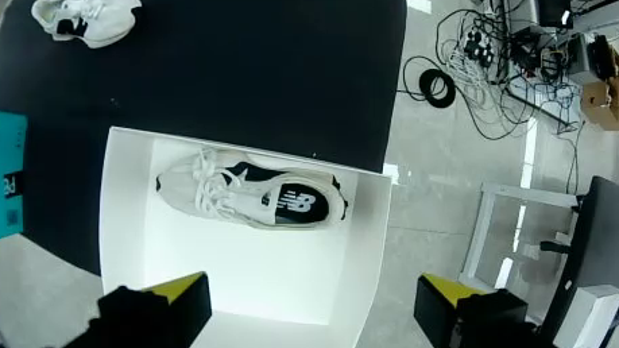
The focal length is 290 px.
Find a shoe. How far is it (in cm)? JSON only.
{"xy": [215, 184], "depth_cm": 38.3}
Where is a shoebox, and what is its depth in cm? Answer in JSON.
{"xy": [293, 293], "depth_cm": 48.1}
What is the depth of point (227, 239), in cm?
46.4
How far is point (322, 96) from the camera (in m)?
0.46
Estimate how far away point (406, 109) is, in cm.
126.3
